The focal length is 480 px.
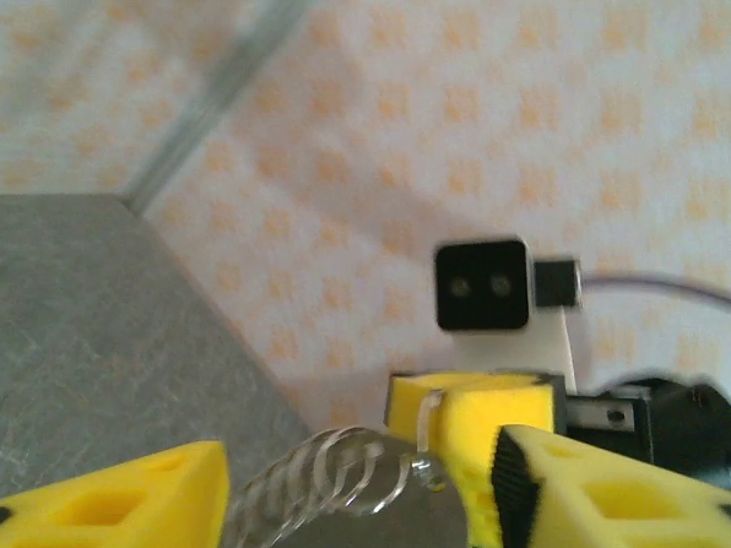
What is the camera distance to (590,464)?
74 mm

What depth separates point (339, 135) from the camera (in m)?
0.68

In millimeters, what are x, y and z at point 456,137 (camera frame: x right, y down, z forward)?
(120, -179, 636)

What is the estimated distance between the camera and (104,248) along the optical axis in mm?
652

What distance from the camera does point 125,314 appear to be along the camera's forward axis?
23.69 inches

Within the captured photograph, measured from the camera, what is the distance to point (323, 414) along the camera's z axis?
0.76 m

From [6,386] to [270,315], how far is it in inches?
14.82

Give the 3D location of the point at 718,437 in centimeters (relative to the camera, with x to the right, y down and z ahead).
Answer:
(16.0, 7.4, 22.1)

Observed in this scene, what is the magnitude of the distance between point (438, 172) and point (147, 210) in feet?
1.60

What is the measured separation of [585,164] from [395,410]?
0.55 meters

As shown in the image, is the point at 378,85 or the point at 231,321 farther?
the point at 231,321

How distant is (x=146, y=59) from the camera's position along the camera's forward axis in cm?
58.0

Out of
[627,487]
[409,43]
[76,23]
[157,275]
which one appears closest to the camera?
[627,487]

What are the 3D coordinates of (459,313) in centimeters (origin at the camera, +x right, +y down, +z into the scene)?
(4.1, 1.7, 21.4)

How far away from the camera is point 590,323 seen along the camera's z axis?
2.044 ft

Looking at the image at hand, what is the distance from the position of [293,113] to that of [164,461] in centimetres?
67.7

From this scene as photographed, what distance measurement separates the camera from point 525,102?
1.984 feet

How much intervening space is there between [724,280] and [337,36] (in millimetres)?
575

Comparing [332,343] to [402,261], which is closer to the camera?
[402,261]

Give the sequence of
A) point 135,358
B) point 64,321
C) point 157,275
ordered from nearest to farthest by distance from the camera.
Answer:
point 64,321, point 135,358, point 157,275

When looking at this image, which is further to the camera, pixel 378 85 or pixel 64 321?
pixel 378 85

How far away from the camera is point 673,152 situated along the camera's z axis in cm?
56.5

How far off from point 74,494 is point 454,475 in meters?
0.09
